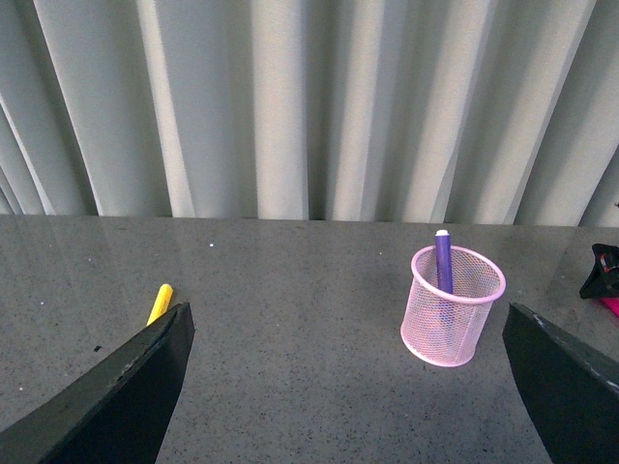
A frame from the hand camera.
longest extent of the pink cup @ (455,307): 12.5 centimetres.
true width of the pink cup @ (455,307): 7.6 centimetres.
camera proximity the pink cup @ (455,307) vs the yellow marker @ (160,303): The pink cup.
